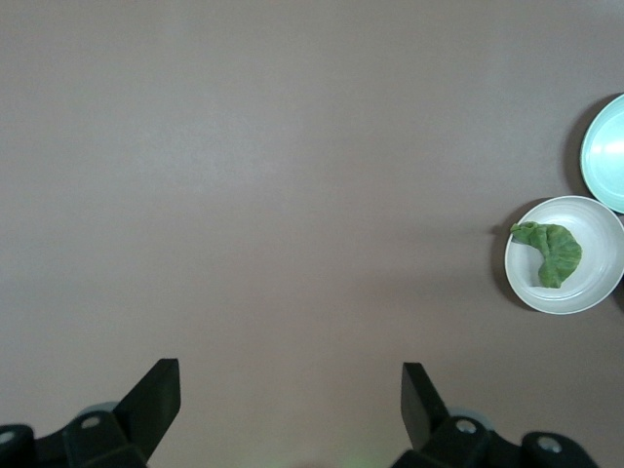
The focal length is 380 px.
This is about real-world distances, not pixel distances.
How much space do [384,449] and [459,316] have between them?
0.289 metres

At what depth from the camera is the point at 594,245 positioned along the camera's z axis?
62.2 centimetres

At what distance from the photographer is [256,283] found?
664 mm

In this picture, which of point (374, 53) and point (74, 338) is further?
point (74, 338)

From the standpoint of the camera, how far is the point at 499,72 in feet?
1.968

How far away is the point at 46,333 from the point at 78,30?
0.534 meters

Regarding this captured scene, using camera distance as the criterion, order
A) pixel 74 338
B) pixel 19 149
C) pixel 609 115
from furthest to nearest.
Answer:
pixel 74 338 > pixel 19 149 > pixel 609 115

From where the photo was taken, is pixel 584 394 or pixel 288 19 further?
pixel 584 394

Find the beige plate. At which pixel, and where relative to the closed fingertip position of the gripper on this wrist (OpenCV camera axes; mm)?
(597,285), offset (481, 16, 460)

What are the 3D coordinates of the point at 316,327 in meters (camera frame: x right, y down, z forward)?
(0.002, 0.158, 0.671)

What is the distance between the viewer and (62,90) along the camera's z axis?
628 millimetres

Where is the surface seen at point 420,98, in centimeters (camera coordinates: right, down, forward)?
(17.1, -22.6, 61.0)

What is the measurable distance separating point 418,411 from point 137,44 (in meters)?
0.698

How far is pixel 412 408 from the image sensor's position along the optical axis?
0.437 feet

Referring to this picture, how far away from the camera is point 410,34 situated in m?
0.597

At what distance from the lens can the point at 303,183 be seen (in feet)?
2.091

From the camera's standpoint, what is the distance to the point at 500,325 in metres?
0.659

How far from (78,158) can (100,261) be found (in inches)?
7.18

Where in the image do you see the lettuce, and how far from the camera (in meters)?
[550,251], 0.614 meters
